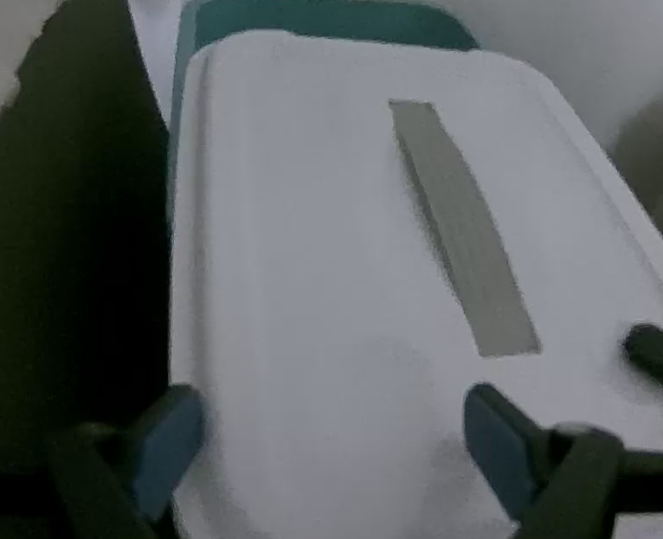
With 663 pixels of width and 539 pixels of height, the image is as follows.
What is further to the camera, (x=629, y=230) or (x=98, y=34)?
(x=98, y=34)

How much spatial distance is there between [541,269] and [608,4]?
16.35 inches

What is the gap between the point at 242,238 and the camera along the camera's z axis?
0.690 feet

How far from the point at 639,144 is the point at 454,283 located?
51.6 cm

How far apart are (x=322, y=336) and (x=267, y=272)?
0.096 ft

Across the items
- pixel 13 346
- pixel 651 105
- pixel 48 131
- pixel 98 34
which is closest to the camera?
pixel 13 346

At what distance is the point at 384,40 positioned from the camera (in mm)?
454

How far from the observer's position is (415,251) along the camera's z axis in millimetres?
217

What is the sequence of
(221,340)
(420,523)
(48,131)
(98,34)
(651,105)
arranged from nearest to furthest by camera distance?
(420,523)
(221,340)
(48,131)
(98,34)
(651,105)

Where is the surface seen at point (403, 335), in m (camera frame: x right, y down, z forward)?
(0.022, 0.020, 0.192)

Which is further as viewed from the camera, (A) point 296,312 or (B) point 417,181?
(B) point 417,181

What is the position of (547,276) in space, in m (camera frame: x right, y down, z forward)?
(0.076, 0.003, 0.215)

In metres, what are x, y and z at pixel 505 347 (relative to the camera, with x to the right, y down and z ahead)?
(0.054, 0.024, 0.192)

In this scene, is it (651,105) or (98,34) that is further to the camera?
(651,105)

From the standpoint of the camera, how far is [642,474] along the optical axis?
90 millimetres

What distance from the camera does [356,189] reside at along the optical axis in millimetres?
235

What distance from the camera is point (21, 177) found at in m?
0.231

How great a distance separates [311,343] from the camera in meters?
0.186

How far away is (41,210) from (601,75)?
52.0 cm

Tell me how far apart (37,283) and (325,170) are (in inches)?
4.84

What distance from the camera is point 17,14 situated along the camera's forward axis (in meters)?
0.232

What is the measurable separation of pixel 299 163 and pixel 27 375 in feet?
0.429

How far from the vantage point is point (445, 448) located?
16.6 cm
